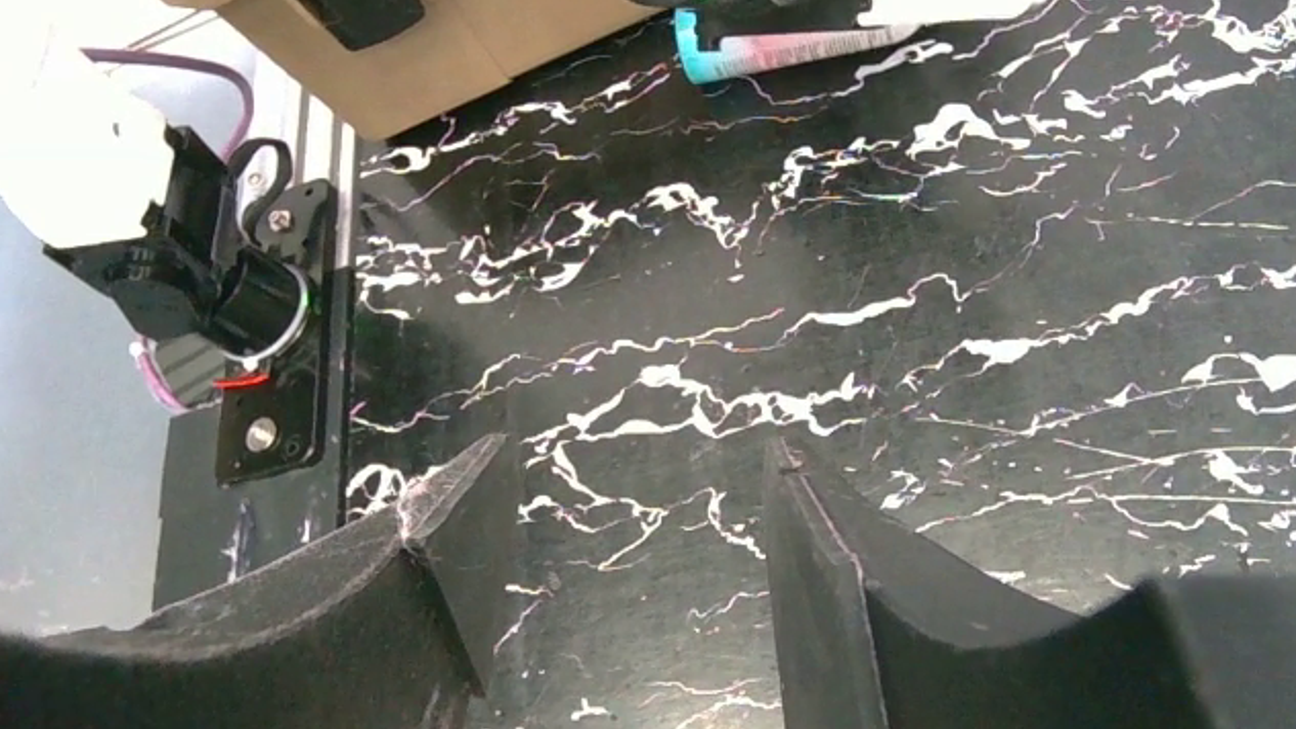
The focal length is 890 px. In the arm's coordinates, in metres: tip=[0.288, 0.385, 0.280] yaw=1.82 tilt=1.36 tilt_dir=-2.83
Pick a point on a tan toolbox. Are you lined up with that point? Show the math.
Tan toolbox: at (508, 21)
Where the gripper would land if it went straight down: (849, 662)
Error right in the image ≈ -0.150 m
Error up in the image ≈ 0.348 m
Image right, in the arm's axes = (cos(yaw), sin(yaw)) = (cos(1.82), sin(1.82)) = (-0.247, 0.969)
Image up, in the arm's axes = (-sin(yaw), cos(yaw)) = (-0.969, -0.247)
Move = error right × image right + error up × image up = -0.150 × (-0.247, 0.969) + 0.348 × (-0.969, -0.247) = (-0.300, -0.231) m
New position = tip + move = (0.288, 0.385) + (-0.300, -0.231) = (-0.012, 0.154) m
Length of the move = √((-0.300)² + (-0.231)²) = 0.379 m
Lined up (within 0.02 m)? 0.379 ≥ 0.02, so no
